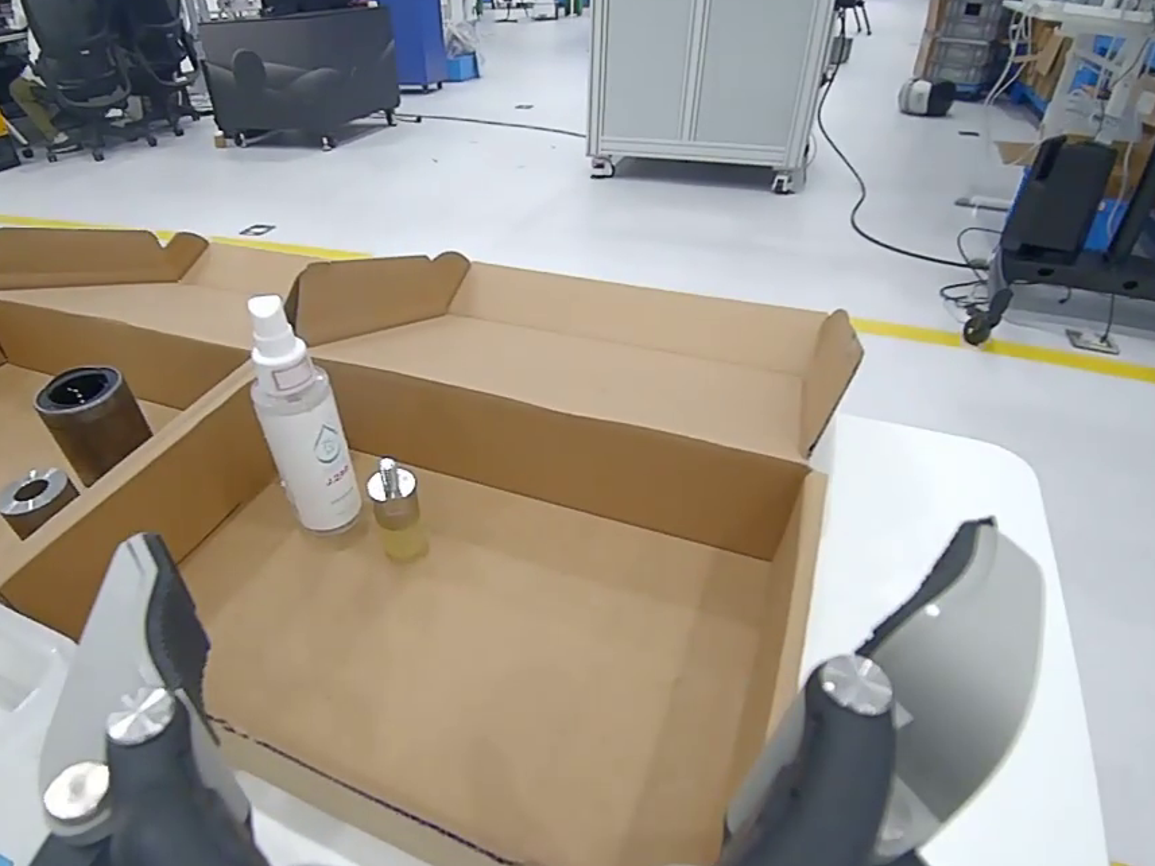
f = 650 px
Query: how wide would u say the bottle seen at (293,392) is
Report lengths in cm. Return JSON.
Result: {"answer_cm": 3.9}
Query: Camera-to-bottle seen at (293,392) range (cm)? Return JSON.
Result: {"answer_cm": 32.2}
